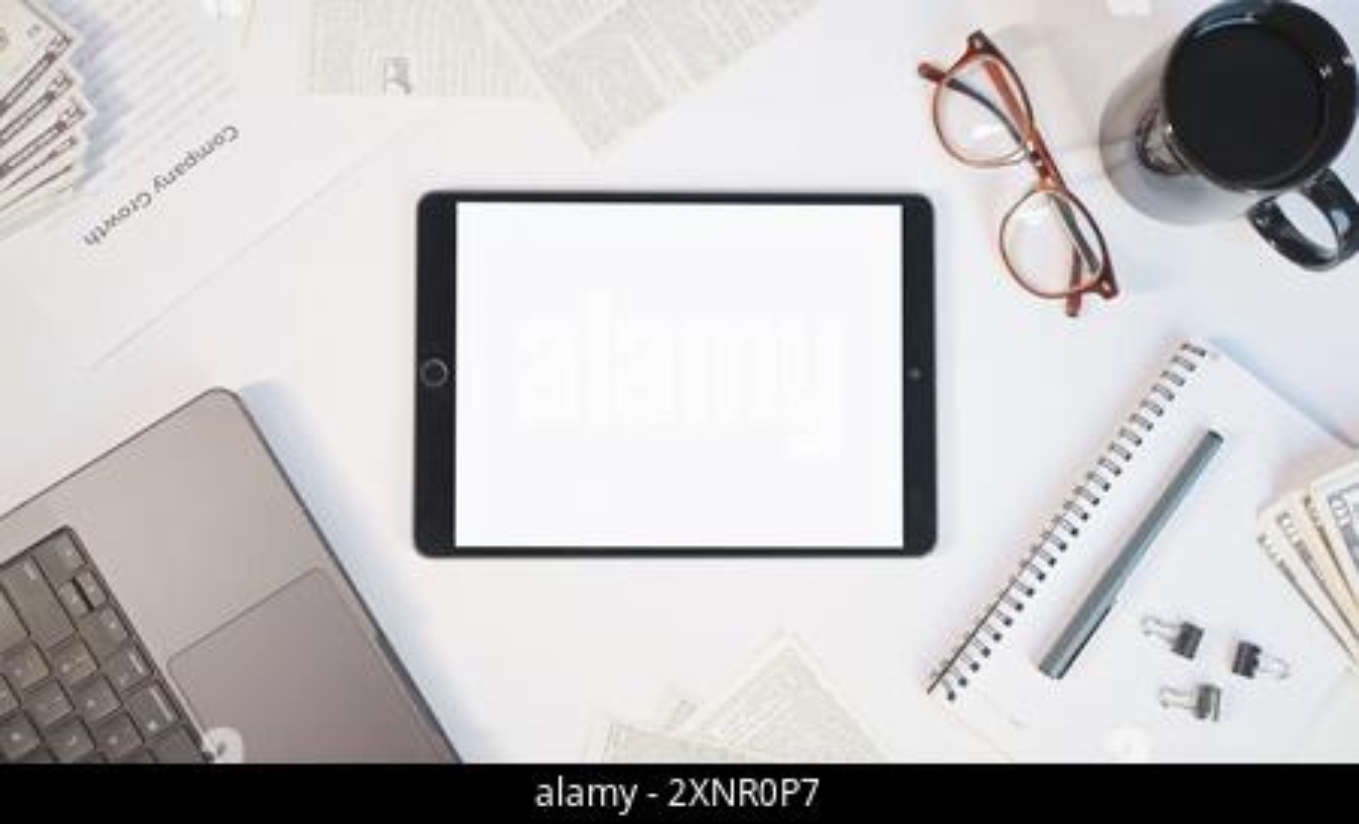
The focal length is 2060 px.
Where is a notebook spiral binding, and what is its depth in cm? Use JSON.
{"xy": [1064, 529], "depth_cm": 98.3}
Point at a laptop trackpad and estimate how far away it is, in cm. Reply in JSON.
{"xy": [300, 683], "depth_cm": 97.7}
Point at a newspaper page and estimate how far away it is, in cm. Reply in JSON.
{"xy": [750, 722], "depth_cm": 99.1}
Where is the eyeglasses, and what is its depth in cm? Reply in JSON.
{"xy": [1016, 140], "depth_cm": 99.5}
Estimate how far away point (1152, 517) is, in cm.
97.9
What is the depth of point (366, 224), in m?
0.994
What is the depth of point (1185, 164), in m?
0.917
